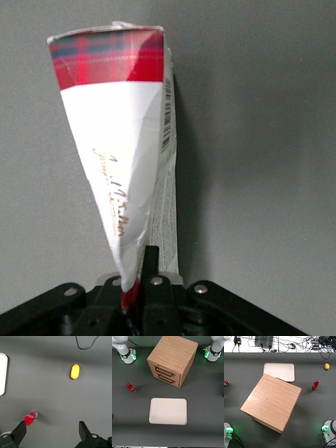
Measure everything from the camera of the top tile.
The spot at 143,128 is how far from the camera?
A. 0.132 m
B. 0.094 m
B. 0.094 m
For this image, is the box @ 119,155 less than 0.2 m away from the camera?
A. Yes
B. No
A. Yes
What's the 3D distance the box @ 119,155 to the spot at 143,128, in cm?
1.3 cm.
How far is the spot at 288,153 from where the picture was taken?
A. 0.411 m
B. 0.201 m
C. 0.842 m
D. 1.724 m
B. 0.201 m
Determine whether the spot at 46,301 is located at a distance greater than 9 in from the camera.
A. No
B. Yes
A. No
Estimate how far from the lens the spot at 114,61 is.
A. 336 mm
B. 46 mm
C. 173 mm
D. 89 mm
D. 89 mm
